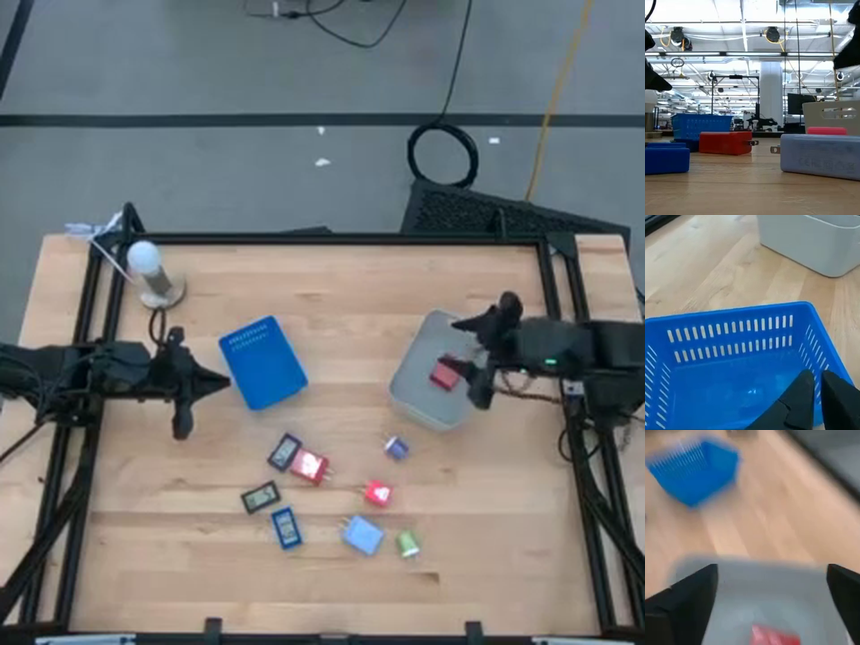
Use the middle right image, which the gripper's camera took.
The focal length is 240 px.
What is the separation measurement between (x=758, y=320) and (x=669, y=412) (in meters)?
0.111

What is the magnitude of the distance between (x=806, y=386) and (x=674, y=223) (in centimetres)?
53.3

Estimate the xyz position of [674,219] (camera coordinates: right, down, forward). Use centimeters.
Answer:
(-15.8, -21.3, 55.0)

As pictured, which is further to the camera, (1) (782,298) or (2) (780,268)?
(2) (780,268)

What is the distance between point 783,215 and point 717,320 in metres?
0.227

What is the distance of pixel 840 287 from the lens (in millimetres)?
354

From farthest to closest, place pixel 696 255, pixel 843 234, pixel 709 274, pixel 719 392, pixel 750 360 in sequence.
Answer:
1. pixel 696 255
2. pixel 709 274
3. pixel 843 234
4. pixel 750 360
5. pixel 719 392

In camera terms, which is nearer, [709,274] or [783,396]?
[783,396]

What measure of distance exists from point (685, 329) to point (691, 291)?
13.5 centimetres

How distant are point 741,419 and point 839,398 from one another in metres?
0.154

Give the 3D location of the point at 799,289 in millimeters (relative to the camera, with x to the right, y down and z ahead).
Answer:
(70, -48, 353)

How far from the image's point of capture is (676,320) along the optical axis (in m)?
0.228

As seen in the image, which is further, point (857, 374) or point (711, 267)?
point (711, 267)

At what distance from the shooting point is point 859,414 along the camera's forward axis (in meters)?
0.061

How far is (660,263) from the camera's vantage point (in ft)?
1.369

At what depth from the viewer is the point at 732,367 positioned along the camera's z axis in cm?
25.1

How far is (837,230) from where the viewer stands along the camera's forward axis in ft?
1.041

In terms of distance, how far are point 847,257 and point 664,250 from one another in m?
0.304

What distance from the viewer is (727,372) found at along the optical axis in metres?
0.247

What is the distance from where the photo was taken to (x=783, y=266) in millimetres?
401

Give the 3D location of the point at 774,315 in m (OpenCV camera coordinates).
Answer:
(0.023, -0.006, 0.237)

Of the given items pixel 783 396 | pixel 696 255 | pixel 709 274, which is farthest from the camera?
pixel 696 255

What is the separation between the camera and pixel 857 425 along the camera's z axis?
0.056 m
